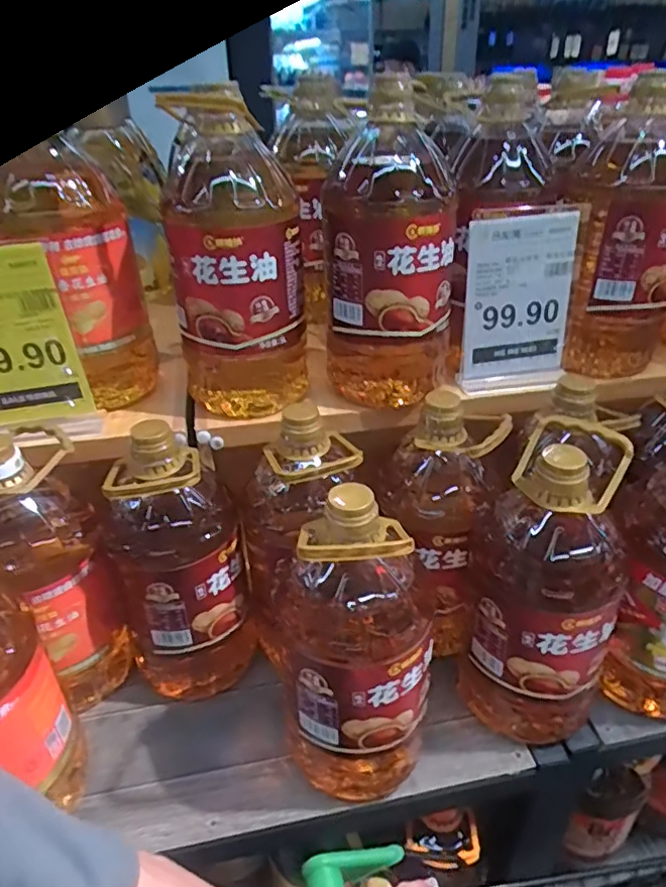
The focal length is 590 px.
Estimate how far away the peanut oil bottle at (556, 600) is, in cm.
63.8
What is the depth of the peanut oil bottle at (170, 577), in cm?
69.5
